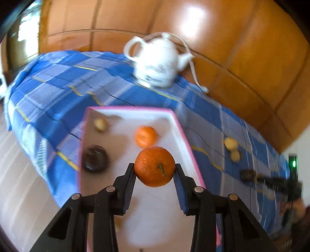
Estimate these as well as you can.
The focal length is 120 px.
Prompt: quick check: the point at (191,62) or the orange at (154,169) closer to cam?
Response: The nearer one is the orange at (154,169).

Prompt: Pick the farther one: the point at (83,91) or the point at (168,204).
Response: I think the point at (83,91).

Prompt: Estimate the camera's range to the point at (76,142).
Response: 19.0 centimeters.

